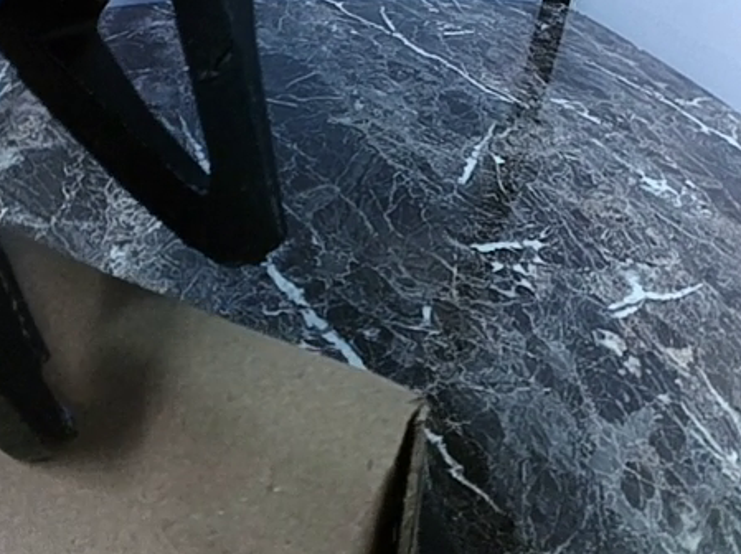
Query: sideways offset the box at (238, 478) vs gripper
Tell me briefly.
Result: Looks like 1.5 cm to the left.
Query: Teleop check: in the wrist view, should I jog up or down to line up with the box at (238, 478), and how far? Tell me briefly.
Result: 3.8 cm up in the tool frame.
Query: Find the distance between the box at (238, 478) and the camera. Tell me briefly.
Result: Estimated at 5.6 cm.
